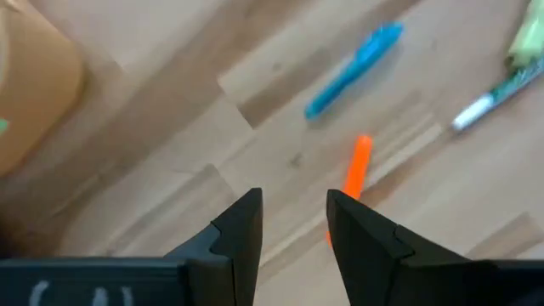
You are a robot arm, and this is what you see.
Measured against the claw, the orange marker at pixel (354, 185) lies right.
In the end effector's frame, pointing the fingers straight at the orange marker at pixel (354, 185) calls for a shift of 5.0 centimetres right and 3.7 centimetres down.
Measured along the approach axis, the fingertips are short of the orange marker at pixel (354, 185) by 9.1 centimetres.
